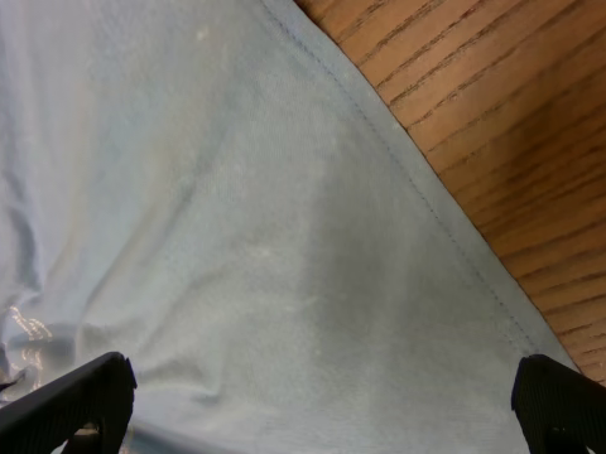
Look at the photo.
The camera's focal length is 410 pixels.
Question: Would point 42,225 be more than 39 cm from the camera in this shot? Yes or no?
Answer: no

Question: Would point 479,314 be more than 7 cm from the camera in this shot? Yes or no?
Answer: yes

Question: Would point 302,29 be more than 30 cm from the camera in this shot? Yes or no?
Answer: no

Question: Would point 277,329 be more than 30 cm from the camera in this shot? Yes or no?
Answer: no

